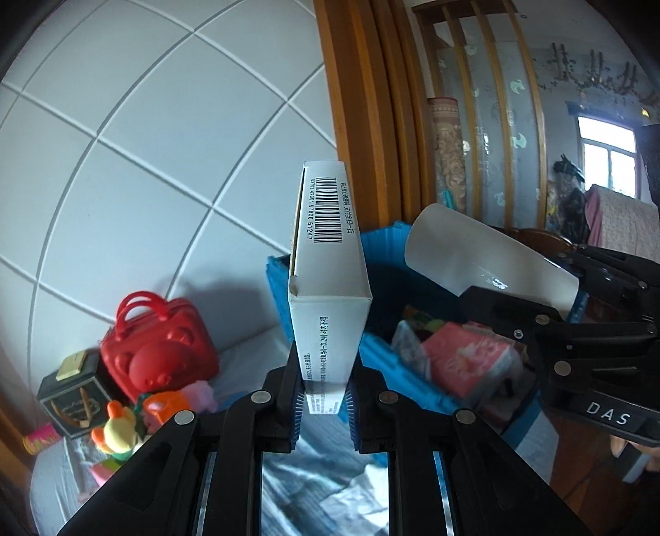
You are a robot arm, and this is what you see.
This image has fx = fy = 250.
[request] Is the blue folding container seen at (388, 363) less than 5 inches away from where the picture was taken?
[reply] Nope
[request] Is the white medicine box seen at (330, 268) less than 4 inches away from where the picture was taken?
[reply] Yep
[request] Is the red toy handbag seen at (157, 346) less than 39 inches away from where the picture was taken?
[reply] Yep
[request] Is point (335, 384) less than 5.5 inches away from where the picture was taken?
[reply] Yep
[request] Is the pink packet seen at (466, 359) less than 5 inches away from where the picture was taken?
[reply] Nope
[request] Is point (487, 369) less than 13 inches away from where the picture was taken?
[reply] Yep
